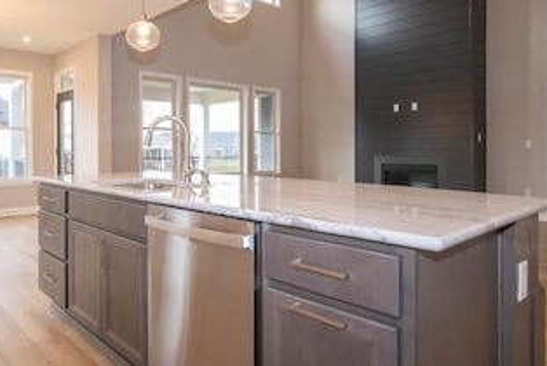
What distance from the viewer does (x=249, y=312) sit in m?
1.43

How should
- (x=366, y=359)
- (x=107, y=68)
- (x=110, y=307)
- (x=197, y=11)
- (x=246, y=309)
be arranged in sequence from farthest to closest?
(x=197, y=11), (x=107, y=68), (x=110, y=307), (x=246, y=309), (x=366, y=359)

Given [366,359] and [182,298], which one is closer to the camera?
[366,359]

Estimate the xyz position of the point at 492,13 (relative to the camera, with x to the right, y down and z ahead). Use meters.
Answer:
(3.14, -2.57, 6.71)

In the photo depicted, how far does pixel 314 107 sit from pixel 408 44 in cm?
229

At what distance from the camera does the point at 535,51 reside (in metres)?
6.48

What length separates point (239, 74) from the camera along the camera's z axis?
7356 millimetres

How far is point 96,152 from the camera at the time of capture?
5.44m

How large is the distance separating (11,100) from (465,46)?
6809 mm

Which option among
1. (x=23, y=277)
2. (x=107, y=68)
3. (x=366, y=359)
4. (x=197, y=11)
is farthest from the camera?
(x=197, y=11)

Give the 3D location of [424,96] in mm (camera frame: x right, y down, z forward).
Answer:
(2120, -1314, 6604)

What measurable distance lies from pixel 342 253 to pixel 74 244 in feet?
5.79

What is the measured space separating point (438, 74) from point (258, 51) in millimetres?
2965

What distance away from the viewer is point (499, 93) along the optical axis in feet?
22.2

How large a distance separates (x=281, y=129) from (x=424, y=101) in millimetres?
2635

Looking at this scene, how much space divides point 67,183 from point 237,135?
536 centimetres

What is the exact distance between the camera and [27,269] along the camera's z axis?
3554 millimetres

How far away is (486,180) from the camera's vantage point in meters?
6.88

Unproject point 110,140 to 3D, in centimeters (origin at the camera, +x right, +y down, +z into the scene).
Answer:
(-226, -59, 550)

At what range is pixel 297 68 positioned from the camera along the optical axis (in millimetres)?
8453

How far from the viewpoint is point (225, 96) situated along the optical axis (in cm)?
747

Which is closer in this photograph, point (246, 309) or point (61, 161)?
point (246, 309)

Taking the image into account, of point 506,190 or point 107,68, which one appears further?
point 506,190
